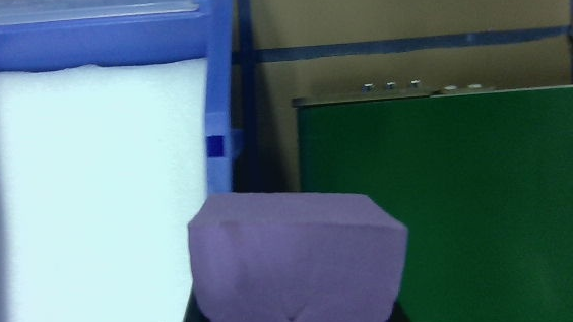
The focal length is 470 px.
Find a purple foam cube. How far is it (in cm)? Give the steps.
Pixel: (296, 272)
Endpoints: (194, 285), (398, 285)
Span in pixels = 398 - 194 = 204 px
Physical span ≈ 5.5 cm
Depth = focal length * physical span / span in pixels = 470 * 5.5 / 204 = 12.7 cm
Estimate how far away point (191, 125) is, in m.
0.31
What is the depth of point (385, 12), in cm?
32.3
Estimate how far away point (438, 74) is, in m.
0.32
